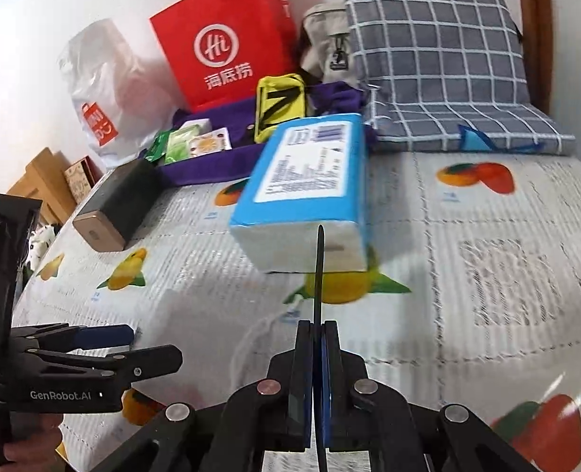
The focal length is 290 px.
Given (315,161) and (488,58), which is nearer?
(315,161)

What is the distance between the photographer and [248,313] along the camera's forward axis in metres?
0.208

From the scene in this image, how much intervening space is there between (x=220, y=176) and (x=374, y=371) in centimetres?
29.1

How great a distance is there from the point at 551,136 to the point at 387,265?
267 millimetres

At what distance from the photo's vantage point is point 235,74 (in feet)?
1.505

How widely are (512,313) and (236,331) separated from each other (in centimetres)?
19.2

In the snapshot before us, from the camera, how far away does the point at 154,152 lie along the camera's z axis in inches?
17.50

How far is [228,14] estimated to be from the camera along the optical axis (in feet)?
1.235

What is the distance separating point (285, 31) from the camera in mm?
420

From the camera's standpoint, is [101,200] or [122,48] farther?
[122,48]

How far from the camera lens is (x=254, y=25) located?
0.389 m

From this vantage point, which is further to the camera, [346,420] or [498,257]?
[498,257]

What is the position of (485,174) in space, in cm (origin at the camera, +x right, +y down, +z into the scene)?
(19.1, -6.4, 23.7)

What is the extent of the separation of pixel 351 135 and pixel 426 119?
0.127 meters

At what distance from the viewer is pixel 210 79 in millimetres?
473

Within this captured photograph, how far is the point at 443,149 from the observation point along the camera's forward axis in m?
0.274

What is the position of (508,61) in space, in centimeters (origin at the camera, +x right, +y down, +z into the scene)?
(31.0, -26.8, 28.1)
